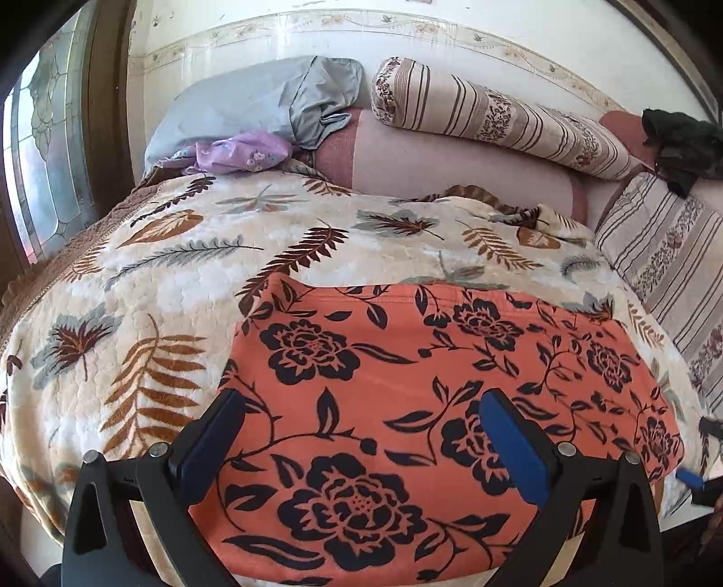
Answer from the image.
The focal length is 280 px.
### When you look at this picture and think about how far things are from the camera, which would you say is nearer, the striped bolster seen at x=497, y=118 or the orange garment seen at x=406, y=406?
orange garment

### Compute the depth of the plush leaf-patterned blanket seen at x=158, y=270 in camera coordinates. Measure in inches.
11.7

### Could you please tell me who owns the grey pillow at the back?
Sorry, the photo can't tell me that.

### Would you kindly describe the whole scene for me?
The photo shows a bed or similar padded surface covered with a patterned blanket, with a piece of printed fabric spread out on top. Pillows, cushions and a few loose cloths are gathered along the back and side. Two gripper devices with blue pads reach in from the bottom of the view.

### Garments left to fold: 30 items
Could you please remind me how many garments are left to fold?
There are 30 garments left to fold.

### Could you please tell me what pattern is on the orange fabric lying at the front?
It has a pattern of dark flowers with leaves and curling stems.

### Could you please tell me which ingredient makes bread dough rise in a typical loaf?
Yeast, usually.

